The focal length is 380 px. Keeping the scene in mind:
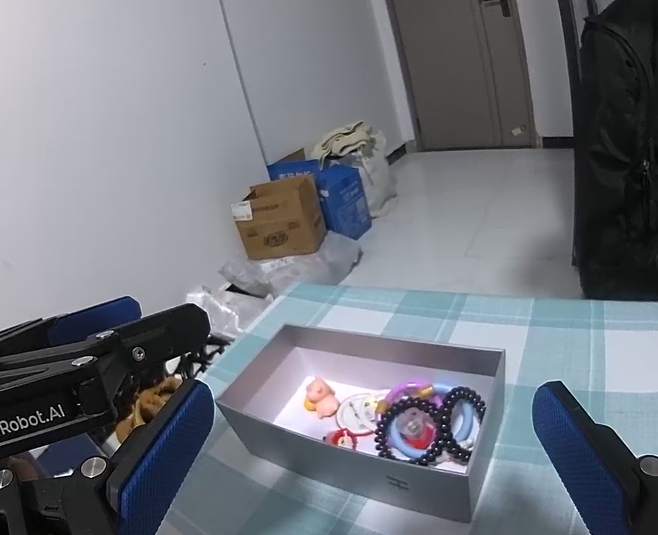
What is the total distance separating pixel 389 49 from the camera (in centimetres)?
222.6

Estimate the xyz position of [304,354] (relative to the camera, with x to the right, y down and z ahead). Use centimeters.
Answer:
(-2.2, 7.4, 32.3)

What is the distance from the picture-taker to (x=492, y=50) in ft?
6.326

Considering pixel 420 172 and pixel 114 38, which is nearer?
pixel 114 38

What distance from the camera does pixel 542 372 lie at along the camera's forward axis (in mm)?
261

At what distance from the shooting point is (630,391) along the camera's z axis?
0.208m

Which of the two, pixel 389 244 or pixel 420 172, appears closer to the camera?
pixel 389 244

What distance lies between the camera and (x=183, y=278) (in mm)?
1185

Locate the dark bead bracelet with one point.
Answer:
(431, 428)

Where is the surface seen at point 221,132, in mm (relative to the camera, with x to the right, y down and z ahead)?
(-387, -470, 1260)

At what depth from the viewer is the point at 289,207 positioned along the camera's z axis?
3.946 feet

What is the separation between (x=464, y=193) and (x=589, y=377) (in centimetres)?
160.9

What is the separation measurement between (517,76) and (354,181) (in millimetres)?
1404

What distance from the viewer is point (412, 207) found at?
5.618ft

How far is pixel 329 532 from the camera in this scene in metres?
0.201

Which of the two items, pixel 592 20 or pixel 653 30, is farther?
pixel 592 20

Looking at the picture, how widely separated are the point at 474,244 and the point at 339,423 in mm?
1156

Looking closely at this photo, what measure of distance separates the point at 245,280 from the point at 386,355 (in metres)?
1.040
